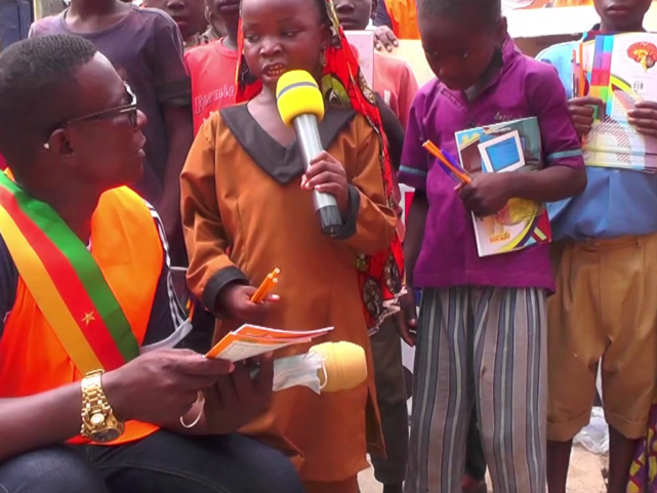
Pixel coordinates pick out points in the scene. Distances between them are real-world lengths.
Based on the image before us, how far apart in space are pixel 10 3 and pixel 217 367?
8.43 metres

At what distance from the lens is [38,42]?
81.8 inches

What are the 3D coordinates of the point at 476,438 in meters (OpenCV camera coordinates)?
(0.57, 0.74, 3.62)

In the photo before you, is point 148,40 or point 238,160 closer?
point 238,160

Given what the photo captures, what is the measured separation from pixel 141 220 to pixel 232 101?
2.81ft

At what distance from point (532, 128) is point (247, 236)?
36.1 inches

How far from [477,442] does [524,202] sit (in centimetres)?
122

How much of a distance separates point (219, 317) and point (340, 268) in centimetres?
36

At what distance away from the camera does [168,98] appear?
10.1 feet

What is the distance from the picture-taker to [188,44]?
389cm

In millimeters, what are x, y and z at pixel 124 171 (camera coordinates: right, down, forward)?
(-464, -170, 2102)

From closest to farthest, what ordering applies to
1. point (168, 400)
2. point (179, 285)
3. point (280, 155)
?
point (168, 400) < point (280, 155) < point (179, 285)

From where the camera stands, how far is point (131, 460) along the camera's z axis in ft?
7.18

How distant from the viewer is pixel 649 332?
296 cm

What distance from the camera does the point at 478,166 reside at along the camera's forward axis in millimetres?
2794

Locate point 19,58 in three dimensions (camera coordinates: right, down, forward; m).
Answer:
(-0.68, -0.41, 2.04)

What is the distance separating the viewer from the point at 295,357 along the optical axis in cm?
207

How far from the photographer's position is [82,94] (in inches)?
80.2

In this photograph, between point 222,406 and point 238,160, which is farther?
point 238,160

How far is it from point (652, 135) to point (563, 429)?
3.19 feet

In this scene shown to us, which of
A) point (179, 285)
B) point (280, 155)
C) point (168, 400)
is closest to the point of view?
point (168, 400)

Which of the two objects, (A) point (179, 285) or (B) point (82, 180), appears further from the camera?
(A) point (179, 285)

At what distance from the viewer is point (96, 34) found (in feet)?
10.1
